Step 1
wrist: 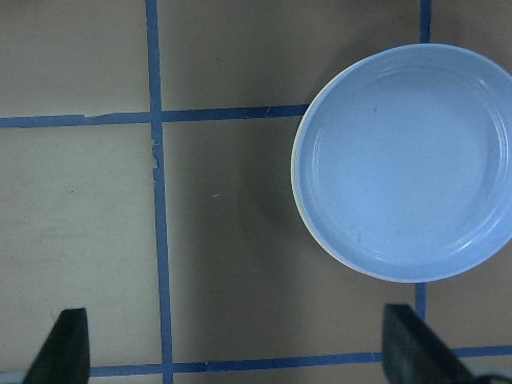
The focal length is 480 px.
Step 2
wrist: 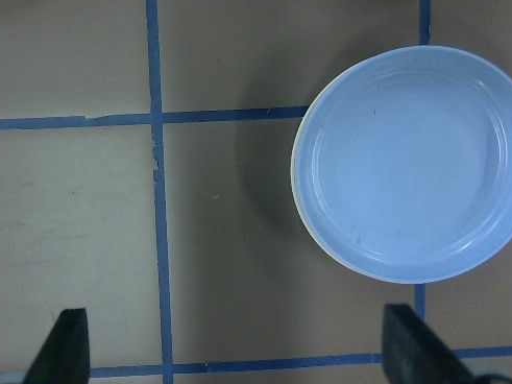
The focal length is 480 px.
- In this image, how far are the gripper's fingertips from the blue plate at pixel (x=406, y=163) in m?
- The blue plate at pixel (x=406, y=163) lies roughly 0.333 metres from the fingertips.
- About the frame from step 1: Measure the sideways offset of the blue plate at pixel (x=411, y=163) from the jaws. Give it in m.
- I need to move sideways to line up with the blue plate at pixel (x=411, y=163), and the move is 0.184 metres right.
